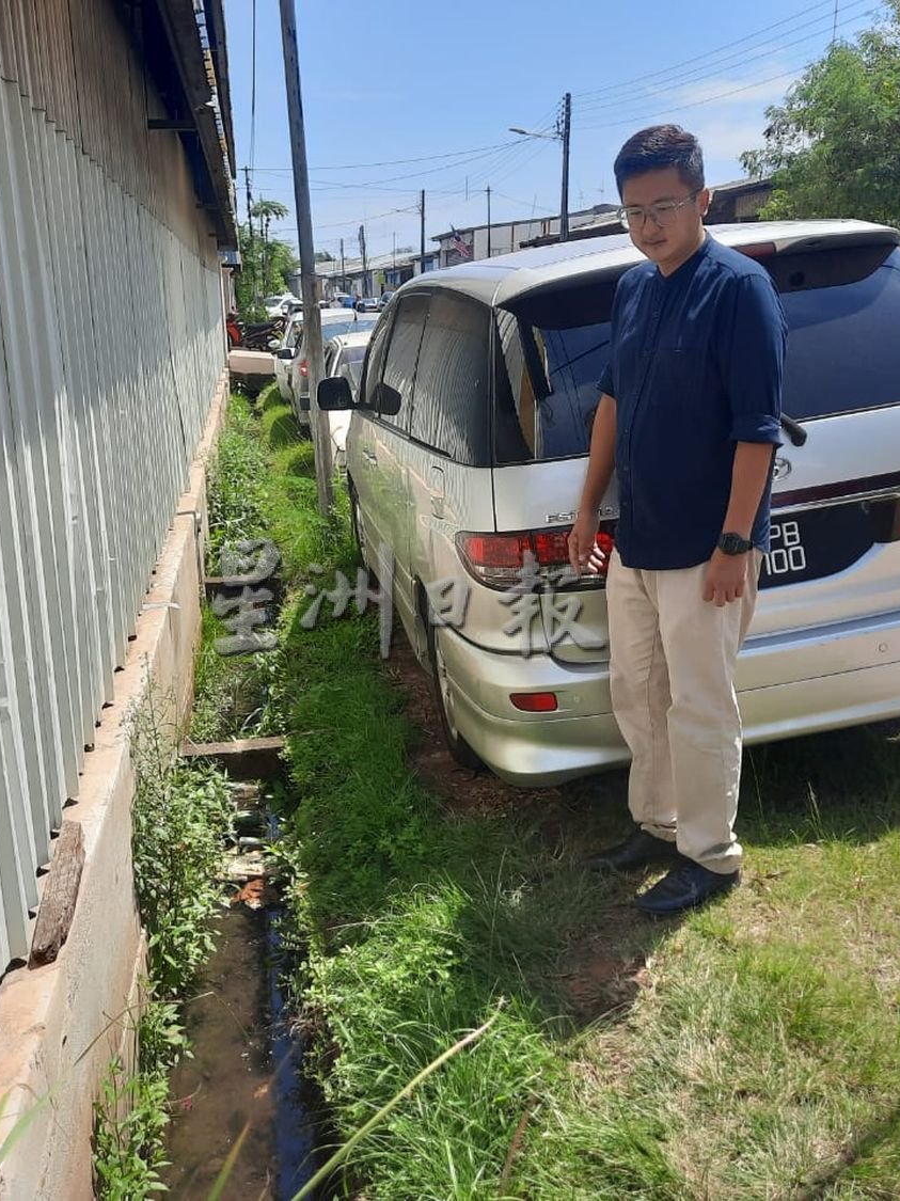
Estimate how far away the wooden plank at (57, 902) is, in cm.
250.0
